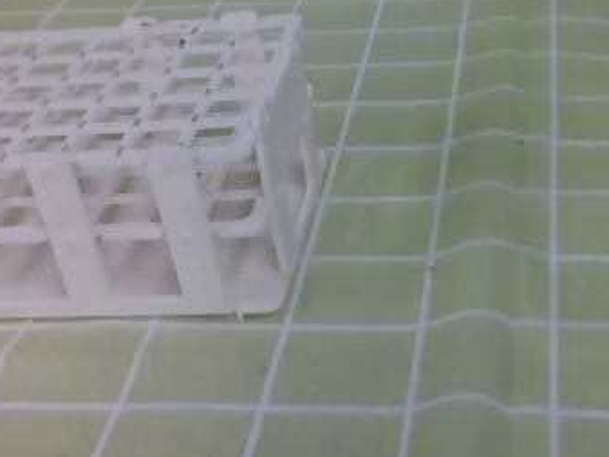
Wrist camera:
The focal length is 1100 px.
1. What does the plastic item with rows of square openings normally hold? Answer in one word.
Tubes
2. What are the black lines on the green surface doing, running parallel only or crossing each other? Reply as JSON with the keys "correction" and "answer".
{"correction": "The lines are white, not black.", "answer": "crossing each other"}
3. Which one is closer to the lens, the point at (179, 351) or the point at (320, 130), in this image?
the point at (179, 351)
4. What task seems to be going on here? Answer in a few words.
Possibly handling test tubes, though none is clearly visible
